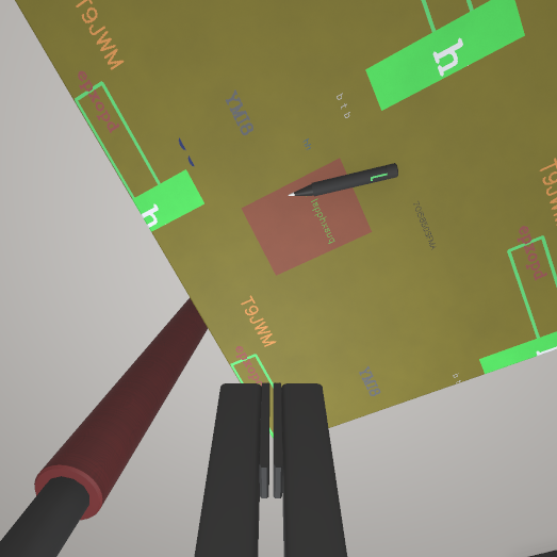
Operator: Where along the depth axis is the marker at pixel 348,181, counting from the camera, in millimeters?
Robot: 342
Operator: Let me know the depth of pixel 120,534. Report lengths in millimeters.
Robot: 1513
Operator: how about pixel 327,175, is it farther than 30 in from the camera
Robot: No.
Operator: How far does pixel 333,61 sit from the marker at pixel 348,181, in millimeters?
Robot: 100
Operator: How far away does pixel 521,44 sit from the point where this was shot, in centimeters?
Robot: 31.1
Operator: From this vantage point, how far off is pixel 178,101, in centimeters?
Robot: 34.5
